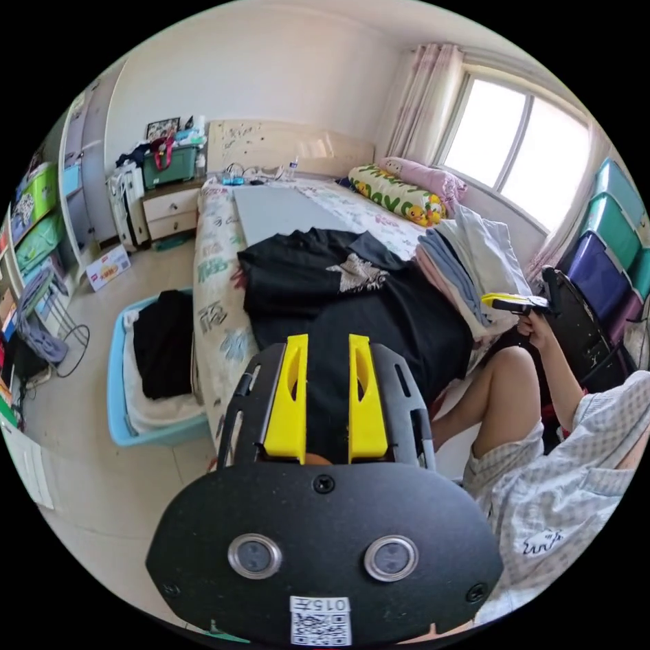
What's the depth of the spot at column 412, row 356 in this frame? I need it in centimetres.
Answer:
36.4 cm
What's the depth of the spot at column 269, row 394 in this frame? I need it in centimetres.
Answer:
7.8 cm
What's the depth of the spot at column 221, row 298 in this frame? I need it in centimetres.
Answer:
38.8 cm
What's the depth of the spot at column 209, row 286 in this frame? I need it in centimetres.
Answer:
41.3 cm
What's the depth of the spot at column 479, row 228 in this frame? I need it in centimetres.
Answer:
44.3 cm
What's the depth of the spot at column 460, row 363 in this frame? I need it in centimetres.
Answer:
44.4 cm
